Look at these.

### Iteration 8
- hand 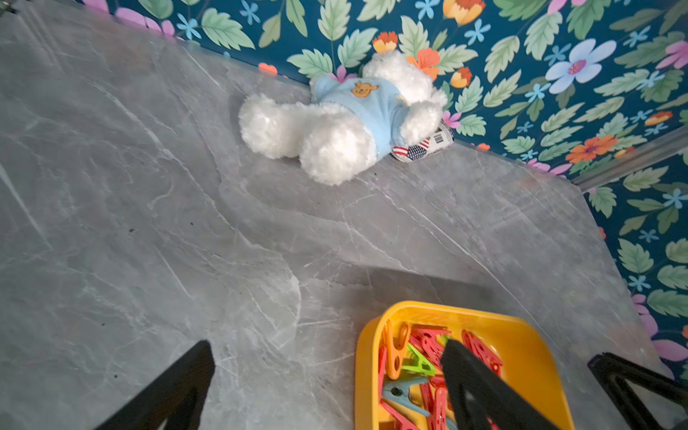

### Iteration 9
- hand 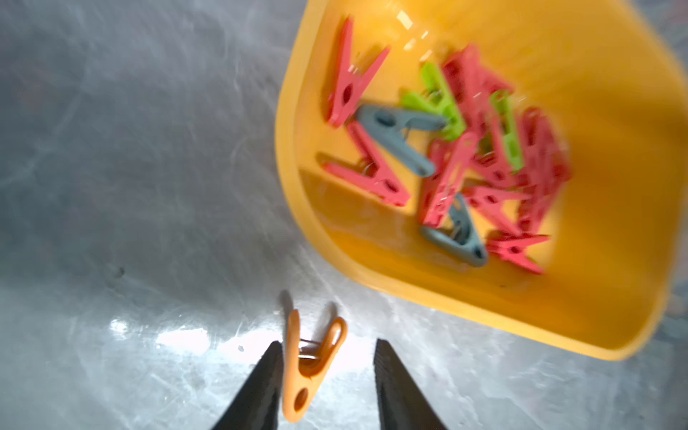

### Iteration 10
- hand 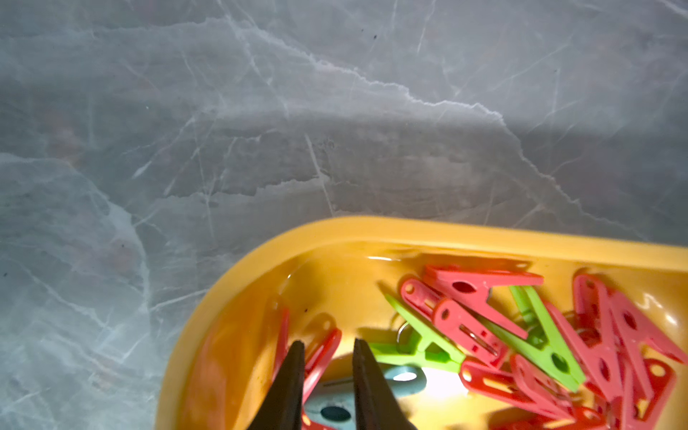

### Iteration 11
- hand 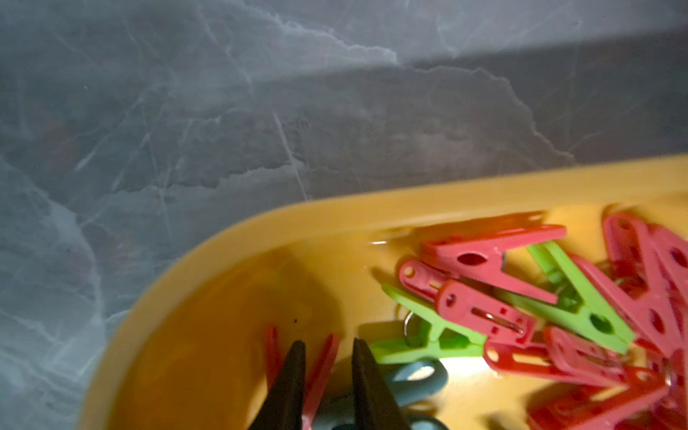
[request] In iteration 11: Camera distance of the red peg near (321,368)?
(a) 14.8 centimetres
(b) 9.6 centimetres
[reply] b
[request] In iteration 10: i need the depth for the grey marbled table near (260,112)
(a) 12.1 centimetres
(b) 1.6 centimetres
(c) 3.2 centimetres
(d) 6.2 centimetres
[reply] a
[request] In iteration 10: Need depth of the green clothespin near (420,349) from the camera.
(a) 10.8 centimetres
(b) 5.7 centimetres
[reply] a
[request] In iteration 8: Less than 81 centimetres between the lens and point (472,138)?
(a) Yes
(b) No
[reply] a
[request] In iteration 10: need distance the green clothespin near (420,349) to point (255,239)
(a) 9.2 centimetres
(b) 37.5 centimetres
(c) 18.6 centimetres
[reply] a
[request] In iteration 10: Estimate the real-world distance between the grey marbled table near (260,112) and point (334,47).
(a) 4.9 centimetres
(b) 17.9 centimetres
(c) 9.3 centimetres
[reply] a
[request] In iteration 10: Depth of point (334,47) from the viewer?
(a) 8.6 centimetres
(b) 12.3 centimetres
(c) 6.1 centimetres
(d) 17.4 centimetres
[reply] b
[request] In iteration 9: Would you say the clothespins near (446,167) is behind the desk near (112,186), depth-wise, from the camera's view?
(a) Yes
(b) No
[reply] a
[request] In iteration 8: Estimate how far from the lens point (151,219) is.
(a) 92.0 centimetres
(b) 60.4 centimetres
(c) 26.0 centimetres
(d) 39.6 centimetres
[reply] c
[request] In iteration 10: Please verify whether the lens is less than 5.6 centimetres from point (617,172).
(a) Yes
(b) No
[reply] b
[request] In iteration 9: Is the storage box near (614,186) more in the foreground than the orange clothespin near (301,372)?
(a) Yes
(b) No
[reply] b
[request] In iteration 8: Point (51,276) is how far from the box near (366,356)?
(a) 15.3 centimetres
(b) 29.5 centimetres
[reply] b
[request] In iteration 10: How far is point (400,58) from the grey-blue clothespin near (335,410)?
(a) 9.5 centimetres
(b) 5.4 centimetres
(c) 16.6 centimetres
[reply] c
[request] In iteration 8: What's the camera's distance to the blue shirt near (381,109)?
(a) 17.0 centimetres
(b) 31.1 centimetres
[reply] b
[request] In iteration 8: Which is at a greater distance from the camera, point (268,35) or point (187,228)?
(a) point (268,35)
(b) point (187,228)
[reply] a
